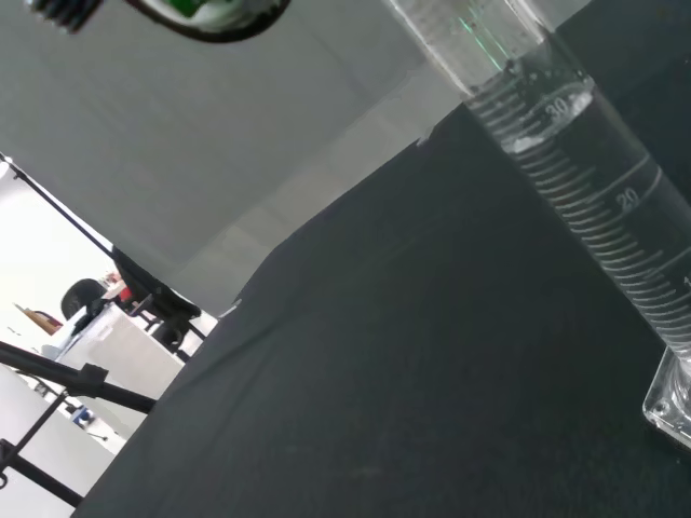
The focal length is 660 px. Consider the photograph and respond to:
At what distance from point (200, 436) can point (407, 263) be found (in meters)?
0.228

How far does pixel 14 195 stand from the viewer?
269.55 inches

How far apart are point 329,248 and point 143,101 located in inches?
21.34

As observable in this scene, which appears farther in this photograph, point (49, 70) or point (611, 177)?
point (49, 70)

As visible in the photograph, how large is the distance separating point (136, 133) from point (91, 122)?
0.256ft

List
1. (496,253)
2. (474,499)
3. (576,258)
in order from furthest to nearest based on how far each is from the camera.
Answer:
(496,253)
(576,258)
(474,499)

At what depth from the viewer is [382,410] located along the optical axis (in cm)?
34.5

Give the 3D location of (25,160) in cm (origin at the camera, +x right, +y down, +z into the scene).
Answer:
(-57.1, -17.7, 117.8)

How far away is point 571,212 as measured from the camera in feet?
0.551

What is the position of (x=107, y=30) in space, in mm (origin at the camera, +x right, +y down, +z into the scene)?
(-378, -361, 1044)

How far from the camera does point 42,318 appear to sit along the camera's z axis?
263.61 inches

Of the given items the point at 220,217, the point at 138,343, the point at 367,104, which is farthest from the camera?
the point at 138,343

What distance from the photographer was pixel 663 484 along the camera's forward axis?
18.7 cm

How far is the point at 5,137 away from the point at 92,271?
6.196m

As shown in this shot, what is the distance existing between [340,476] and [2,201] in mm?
7358

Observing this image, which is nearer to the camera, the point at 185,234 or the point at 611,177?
the point at 611,177

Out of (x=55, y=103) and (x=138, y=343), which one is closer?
(x=55, y=103)

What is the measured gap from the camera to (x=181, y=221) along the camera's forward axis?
1210 mm

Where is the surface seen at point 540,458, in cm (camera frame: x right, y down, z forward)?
(6.7, 6.9, 23.1)

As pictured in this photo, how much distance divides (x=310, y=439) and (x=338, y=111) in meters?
0.781

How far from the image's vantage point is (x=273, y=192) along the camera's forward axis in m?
1.165

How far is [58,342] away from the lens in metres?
2.852

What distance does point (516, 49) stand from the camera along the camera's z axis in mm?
153
